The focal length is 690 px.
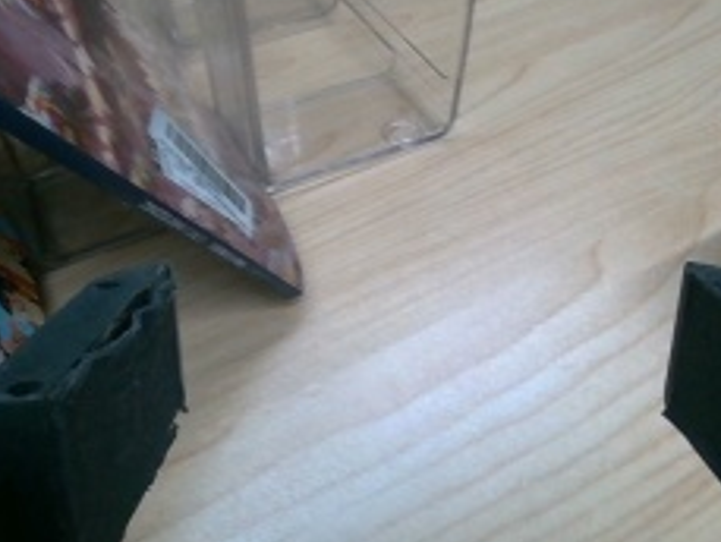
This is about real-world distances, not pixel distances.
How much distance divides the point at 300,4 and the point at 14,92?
0.23 meters

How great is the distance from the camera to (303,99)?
0.28m

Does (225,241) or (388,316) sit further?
(388,316)

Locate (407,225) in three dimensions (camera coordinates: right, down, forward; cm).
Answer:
(1.7, -1.6, 24.0)

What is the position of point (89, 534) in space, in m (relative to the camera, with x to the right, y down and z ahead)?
(-0.028, 0.027, 0.071)

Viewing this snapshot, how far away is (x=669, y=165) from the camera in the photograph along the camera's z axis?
260 mm

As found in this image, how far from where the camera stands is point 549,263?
228 mm

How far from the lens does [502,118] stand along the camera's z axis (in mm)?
279

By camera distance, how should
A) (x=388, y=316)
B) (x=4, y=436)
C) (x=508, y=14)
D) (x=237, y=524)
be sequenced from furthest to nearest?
(x=508, y=14)
(x=388, y=316)
(x=237, y=524)
(x=4, y=436)

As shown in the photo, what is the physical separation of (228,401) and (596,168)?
0.16 meters

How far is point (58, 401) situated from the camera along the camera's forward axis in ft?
0.21

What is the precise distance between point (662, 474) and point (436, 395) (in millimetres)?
63

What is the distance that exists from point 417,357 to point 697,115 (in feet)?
0.56

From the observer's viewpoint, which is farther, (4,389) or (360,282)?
(360,282)

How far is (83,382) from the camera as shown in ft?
0.23

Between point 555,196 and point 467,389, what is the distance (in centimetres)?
9.0

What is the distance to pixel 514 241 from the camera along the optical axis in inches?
9.24

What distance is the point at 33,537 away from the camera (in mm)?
68

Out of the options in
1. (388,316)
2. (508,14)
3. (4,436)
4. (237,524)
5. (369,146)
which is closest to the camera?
(4,436)

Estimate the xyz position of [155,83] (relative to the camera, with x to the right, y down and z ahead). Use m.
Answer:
(-0.060, -0.055, 0.199)

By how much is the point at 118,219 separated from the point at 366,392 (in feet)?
0.36

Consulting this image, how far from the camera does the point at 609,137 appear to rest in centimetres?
27.1

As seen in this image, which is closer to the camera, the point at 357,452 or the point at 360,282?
the point at 357,452
